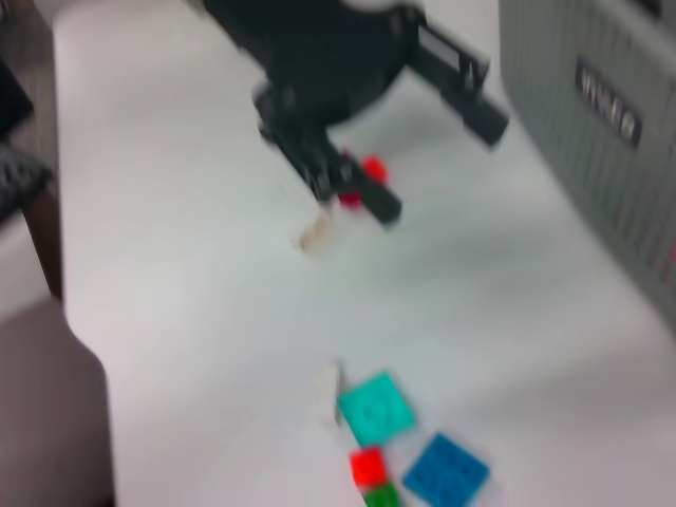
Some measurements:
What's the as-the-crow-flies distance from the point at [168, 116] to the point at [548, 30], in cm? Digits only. 31.5
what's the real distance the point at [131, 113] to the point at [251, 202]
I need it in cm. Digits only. 16.0
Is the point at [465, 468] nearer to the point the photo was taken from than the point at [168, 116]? Yep
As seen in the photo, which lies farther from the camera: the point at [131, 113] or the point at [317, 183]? point at [131, 113]
